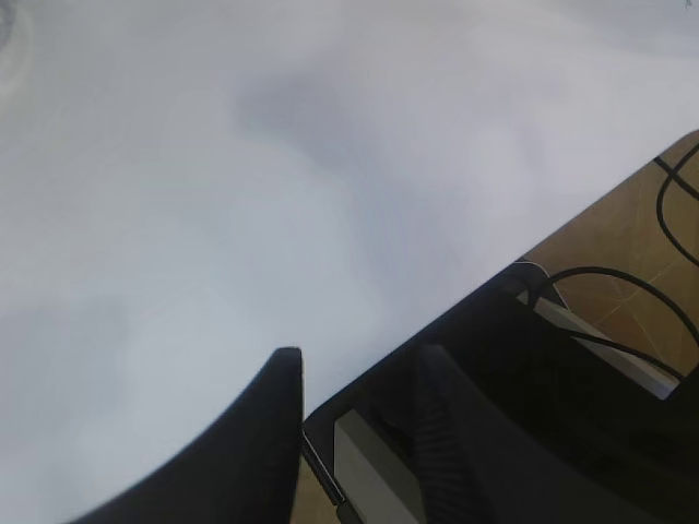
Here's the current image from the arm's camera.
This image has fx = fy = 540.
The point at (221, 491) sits 7 cm from the camera.
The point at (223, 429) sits 8 cm from the camera.
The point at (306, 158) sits 32 cm from the camera.
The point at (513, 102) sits 34 cm from the camera.
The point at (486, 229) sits 33 cm from the camera.
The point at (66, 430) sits 29 cm from the camera.
